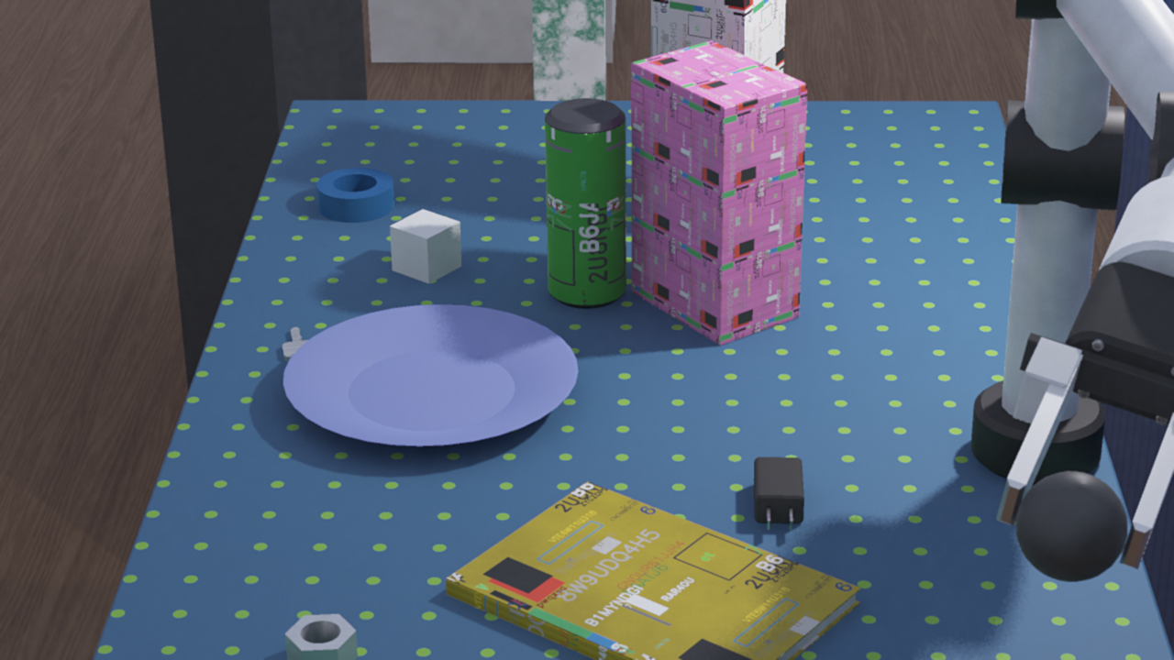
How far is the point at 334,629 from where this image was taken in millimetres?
1282

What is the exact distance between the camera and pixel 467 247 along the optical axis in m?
1.723

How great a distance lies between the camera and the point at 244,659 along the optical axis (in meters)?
1.281

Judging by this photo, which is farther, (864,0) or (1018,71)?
(864,0)

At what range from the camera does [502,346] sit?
157.0cm

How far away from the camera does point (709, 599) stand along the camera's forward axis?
4.294 feet

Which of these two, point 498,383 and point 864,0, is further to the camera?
point 864,0

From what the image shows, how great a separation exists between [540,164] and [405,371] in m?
0.345

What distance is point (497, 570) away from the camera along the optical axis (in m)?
1.335

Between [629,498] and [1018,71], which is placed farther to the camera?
[1018,71]

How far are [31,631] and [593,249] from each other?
1.539 m

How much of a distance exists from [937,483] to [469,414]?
29.0 centimetres

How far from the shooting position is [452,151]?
1.873 metres

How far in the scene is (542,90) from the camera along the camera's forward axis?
2573mm

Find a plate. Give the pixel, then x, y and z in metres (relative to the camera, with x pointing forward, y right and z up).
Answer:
[430,375], at (1.547, -0.099, -0.029)

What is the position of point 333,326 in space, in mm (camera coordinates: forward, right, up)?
(1579, -165, 2)

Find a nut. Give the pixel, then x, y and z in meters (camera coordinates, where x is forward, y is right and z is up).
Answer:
(321, 639), at (1.287, -0.140, -0.164)

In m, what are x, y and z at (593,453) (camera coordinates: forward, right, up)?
(1.467, 0.004, -0.074)

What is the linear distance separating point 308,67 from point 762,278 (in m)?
1.364
